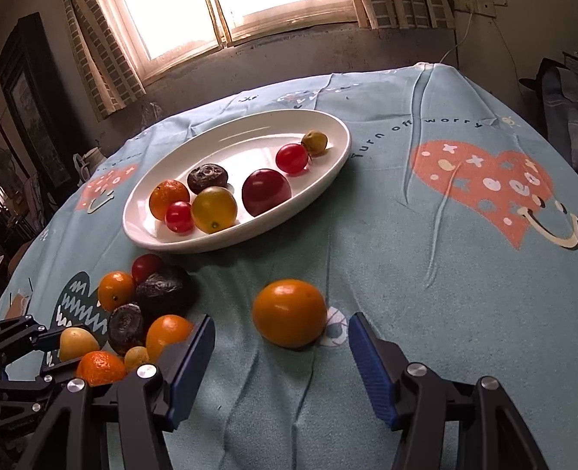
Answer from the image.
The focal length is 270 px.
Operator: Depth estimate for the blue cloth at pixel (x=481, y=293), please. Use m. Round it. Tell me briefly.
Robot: The range from the camera to the blue cloth at pixel (x=481, y=293) is 0.12 meters.
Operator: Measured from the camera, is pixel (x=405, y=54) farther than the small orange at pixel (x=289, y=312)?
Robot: yep
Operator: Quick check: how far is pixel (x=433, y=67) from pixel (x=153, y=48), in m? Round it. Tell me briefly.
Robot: From pixel (x=433, y=67) to pixel (x=153, y=48) it is 1.26 meters.
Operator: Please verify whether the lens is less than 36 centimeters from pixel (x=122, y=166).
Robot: nope
